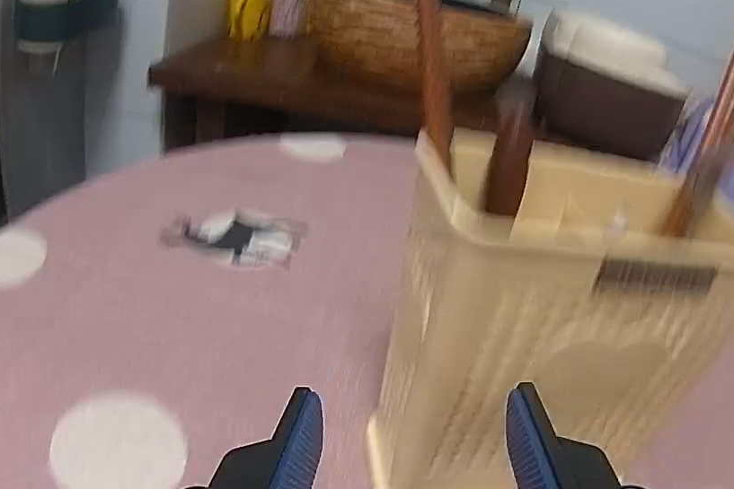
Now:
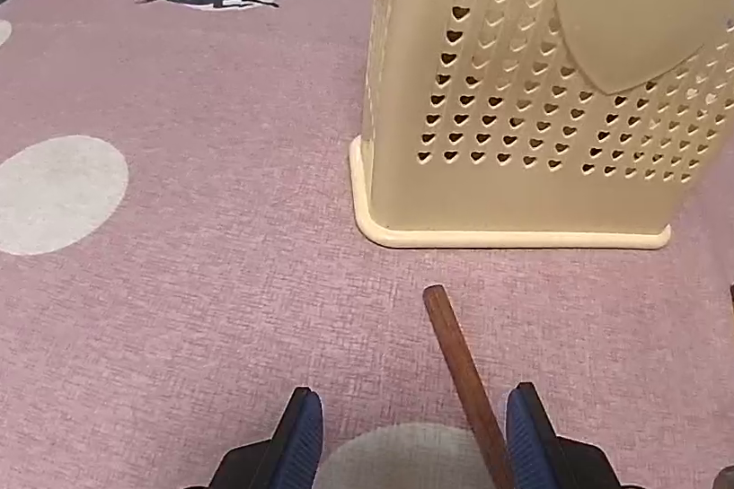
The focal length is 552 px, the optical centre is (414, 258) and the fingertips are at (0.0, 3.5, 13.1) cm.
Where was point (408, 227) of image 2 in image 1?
out of view
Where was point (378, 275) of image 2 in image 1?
out of view
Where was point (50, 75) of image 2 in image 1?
[92, 324]
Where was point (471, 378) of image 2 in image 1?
out of view
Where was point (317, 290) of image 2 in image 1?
out of view
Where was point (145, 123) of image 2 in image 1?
[190, 394]
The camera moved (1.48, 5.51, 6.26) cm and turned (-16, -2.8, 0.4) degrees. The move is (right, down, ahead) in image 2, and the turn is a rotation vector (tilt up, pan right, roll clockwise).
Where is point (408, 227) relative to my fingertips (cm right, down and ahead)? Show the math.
Same point in image 1: out of view, so can't triangulate
Estimated depth ≈ 18.9 cm
Right of the camera = (x - centre x) × depth / focal length = (408 - 414) × 18.9 / 552 = -0.2 cm
Down from the camera = (y - centre y) × depth / focal length = (227 - 258) × 18.9 / 552 = -1.1 cm
Offset = (right, down, depth) - fingertips = (-0.2, -1.1, 18.9) - (0.0, 3.5, 13.1) = (-0.2, -4.6, 5.8) cm
Would closing now pinch that exact spot? no
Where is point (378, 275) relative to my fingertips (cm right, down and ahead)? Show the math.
Same point in image 1: out of view, so can't triangulate
Estimated depth ≈ 18.2 cm
Right of the camera = (x - centre x) × depth / focal length = (378 - 414) × 18.2 / 552 = -1.2 cm
Down from the camera = (y - centre y) × depth / focal length = (275 - 258) × 18.2 / 552 = 0.6 cm
Offset = (right, down, depth) - fingertips = (-1.2, 0.6, 18.2) - (0.0, 3.5, 13.1) = (-1.2, -2.9, 5.1) cm
Would closing now pinch that exact spot? no
